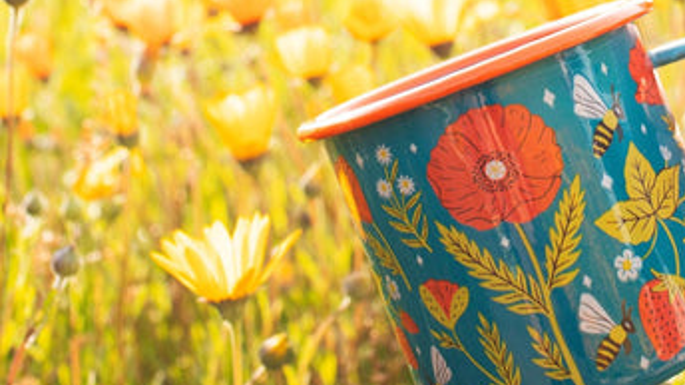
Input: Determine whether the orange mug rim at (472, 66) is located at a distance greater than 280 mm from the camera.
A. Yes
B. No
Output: A
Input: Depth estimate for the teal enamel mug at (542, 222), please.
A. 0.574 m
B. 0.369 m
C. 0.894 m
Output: B
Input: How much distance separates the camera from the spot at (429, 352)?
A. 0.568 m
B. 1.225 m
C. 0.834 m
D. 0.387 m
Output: D
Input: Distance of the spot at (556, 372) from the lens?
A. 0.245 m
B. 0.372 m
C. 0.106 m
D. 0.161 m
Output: B
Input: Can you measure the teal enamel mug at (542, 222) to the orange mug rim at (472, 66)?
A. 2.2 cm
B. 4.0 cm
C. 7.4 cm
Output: B
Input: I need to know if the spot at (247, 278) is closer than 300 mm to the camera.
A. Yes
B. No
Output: B
